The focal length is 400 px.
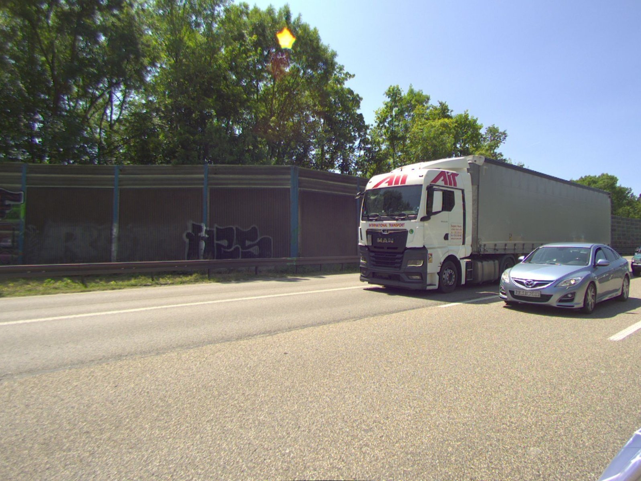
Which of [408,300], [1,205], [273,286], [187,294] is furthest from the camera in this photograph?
[1,205]

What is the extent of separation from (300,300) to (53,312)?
5126 millimetres

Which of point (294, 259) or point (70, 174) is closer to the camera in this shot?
point (294, 259)

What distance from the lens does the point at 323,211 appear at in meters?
19.6

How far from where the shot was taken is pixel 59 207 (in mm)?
18019

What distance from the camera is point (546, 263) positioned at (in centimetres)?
886

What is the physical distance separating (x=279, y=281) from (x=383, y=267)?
421 cm

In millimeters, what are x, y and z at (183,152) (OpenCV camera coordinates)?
(-6397, -3928, 18655)

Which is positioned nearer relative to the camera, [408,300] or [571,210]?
[408,300]

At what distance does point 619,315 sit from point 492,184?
577 centimetres

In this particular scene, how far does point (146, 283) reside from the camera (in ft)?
41.9

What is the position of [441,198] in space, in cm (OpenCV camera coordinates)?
(323, -108, 1057)

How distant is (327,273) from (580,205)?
11624 millimetres

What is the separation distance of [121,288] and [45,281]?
3988mm

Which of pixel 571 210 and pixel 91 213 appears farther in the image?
pixel 91 213

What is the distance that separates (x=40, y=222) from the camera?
1793 cm

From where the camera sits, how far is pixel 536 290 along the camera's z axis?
8209 millimetres

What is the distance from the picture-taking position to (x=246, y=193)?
18.4 meters

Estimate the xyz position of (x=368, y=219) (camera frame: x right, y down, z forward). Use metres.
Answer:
(1.47, -0.61, 12.06)

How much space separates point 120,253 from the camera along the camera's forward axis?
710 inches

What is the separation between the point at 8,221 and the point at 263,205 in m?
11.2

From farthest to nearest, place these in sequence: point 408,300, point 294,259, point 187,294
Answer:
point 294,259 > point 187,294 > point 408,300

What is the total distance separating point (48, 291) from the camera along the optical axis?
10819 mm
